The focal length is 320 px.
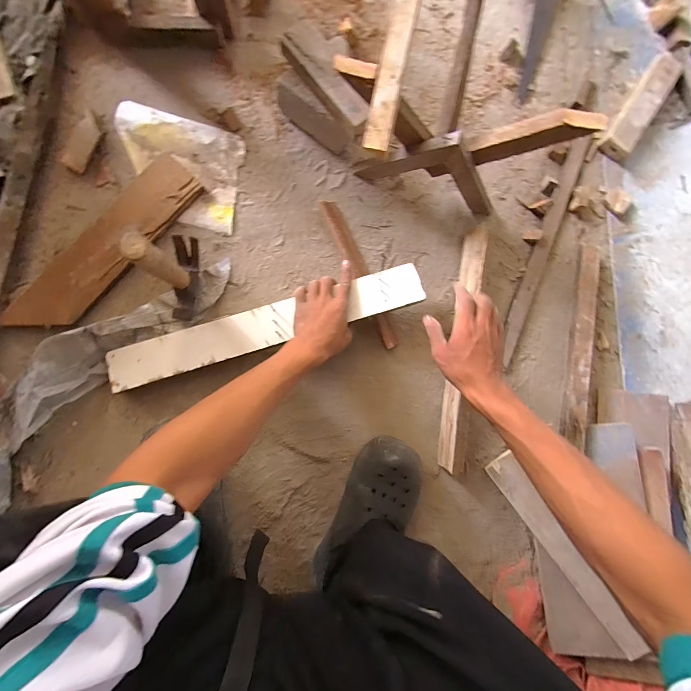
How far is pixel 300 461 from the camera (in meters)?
0.544

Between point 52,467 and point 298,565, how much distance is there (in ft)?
1.382

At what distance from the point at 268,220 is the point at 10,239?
0.386 m

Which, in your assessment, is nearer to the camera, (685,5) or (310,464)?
(310,464)

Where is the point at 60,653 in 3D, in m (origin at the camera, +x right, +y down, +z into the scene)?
(-0.140, 0.152, 0.157)

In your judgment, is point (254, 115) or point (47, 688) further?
point (254, 115)

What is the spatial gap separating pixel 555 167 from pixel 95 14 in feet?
2.733

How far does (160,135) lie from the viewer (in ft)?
1.740

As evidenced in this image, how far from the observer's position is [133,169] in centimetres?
53.1

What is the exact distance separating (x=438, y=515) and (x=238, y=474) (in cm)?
36.1

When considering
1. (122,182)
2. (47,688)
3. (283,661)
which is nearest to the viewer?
(47,688)

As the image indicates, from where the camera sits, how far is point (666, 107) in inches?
25.10

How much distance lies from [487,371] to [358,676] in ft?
1.064

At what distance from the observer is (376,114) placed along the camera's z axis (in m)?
0.401

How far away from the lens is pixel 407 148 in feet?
1.598

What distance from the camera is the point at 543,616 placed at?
56.9 centimetres

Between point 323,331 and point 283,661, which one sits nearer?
point 283,661

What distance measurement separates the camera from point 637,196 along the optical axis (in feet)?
2.046

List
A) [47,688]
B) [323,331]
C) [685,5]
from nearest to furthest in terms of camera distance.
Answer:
[47,688] < [323,331] < [685,5]

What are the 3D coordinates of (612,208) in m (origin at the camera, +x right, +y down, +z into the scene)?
(0.512, -0.262, 0.612)

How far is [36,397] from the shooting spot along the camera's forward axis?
1.516ft

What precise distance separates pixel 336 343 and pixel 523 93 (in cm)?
61.6

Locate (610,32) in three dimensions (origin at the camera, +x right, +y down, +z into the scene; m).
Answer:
(0.523, -0.620, 0.630)
